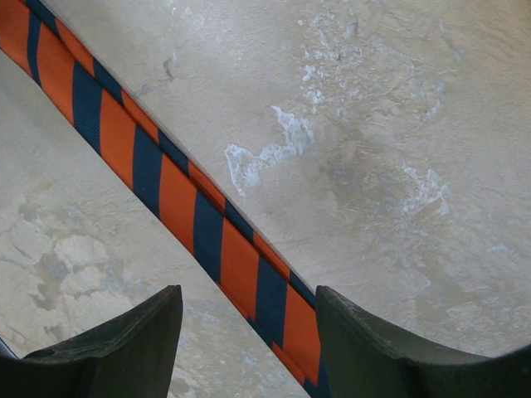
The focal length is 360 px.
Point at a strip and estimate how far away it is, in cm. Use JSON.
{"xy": [174, 188], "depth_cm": 22.7}
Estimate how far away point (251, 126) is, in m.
0.22
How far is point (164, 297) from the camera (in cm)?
12.2
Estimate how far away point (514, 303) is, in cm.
20.6
